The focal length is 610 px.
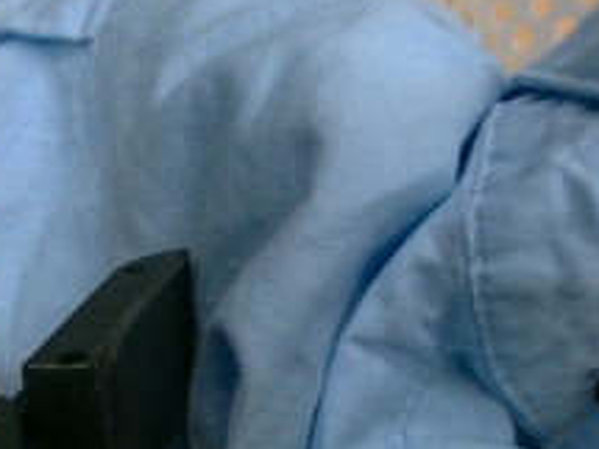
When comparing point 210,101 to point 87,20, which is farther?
point 87,20

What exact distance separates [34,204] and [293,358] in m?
0.072

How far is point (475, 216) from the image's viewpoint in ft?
0.223

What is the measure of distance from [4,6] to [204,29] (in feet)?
0.222

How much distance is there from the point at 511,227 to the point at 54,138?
3.67 inches

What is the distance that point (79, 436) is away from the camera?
0.066 metres

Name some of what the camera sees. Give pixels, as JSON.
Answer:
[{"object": "blue cloth", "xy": [296, 174]}]

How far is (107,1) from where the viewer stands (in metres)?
0.132

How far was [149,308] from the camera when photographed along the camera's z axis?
3.09 inches

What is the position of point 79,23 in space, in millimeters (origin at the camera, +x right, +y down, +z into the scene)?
(-45, -41, 130)

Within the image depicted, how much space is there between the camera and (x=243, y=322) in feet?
0.223

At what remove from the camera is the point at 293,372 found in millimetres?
67

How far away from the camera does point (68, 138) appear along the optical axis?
0.123 metres

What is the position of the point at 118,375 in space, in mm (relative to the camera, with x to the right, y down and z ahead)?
(-21, 17, 69)

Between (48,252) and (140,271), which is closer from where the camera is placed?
(140,271)

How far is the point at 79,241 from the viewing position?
11.2 centimetres

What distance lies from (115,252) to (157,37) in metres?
0.037

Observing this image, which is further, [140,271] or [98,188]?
[98,188]
